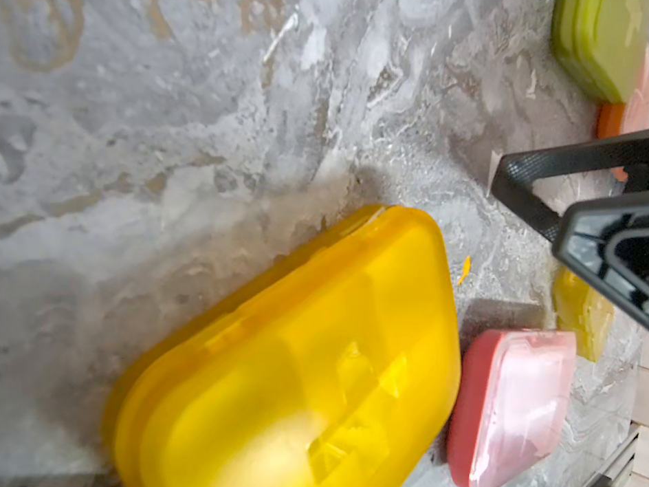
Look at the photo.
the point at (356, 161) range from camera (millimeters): 134
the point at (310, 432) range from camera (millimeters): 107
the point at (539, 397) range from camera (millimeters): 207
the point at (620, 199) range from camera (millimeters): 115
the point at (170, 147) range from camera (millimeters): 95
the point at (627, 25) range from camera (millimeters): 228
